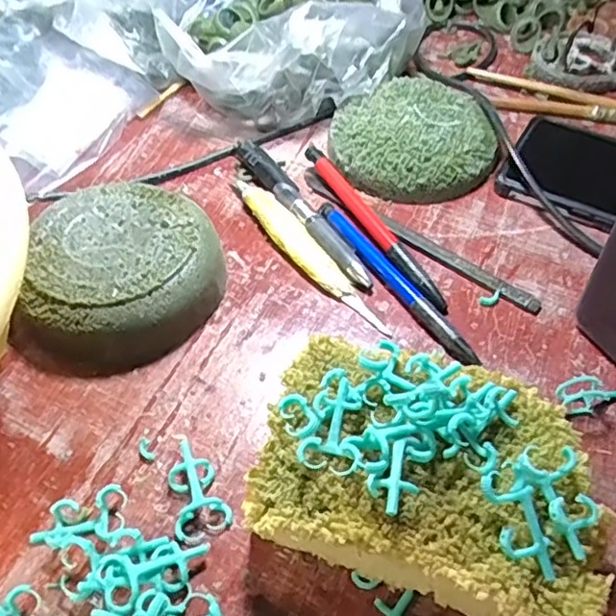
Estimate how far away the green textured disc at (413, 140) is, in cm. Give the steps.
Edges: (328, 140), (498, 140)
Actual size across the line of sight ≈ 11.0 cm
Apparent size = 498 - 328 = 170 px
Focal length ≈ 630 px
Distance from the camera = focal length × actual size / apparent size = 630 × 11.0 / 170 = 40.8 cm
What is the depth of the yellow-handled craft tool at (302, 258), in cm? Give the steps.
Edges: (245, 181), (385, 337)
Actual size across the line of sight ≈ 11.9 cm
Apparent size = √((385 - 245)² + (337 - 181)²) = 210 px
Distance from the camera = focal length × actual size / apparent size = 630 × 11.9 / 210 = 35.7 cm
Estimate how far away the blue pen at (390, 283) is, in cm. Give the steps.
Edges: (322, 205), (475, 366)
Actual size across the line of sight ≈ 12.1 cm
Apparent size = √((475 - 322)² + (366 - 205)²) = 222 px
Distance from the camera = focal length × actual size / apparent size = 630 × 12.1 / 222 = 34.3 cm
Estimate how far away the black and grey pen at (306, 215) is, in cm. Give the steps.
Edges: (237, 144), (373, 285)
Actual size across the line of sight ≈ 11.6 cm
Apparent size = √((373 - 237)² + (285 - 144)²) = 196 px
Distance from the camera = focal length × actual size / apparent size = 630 × 11.6 / 196 = 37.3 cm
